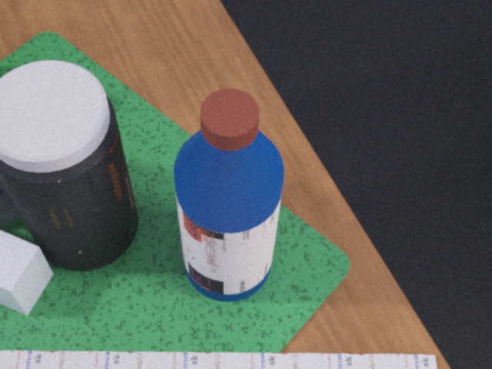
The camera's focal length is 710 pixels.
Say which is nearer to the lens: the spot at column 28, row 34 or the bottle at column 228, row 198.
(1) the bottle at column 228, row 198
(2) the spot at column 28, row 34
1
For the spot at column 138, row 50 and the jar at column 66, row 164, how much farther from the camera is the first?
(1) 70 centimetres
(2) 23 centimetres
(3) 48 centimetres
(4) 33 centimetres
2
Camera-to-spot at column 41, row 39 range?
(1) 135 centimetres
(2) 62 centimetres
2
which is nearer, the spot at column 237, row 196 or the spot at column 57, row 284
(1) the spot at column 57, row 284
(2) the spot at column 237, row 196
2
